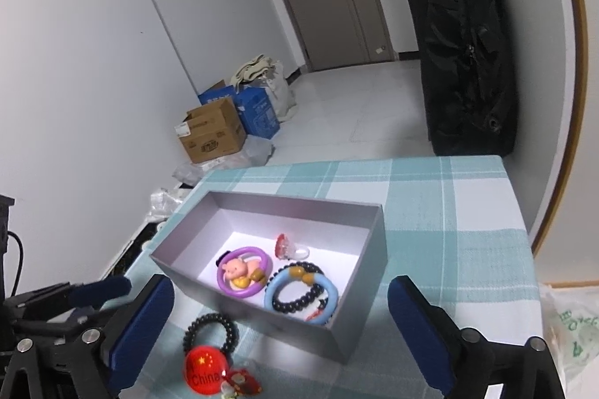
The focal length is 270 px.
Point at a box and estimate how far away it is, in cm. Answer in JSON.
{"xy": [210, 131], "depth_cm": 115.2}
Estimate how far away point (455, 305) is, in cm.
15.7
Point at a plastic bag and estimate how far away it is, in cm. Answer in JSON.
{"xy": [257, 149], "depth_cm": 125.4}
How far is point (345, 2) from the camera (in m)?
1.82
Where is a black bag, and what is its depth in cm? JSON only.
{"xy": [470, 93], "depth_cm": 31.8}
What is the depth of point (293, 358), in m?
0.17
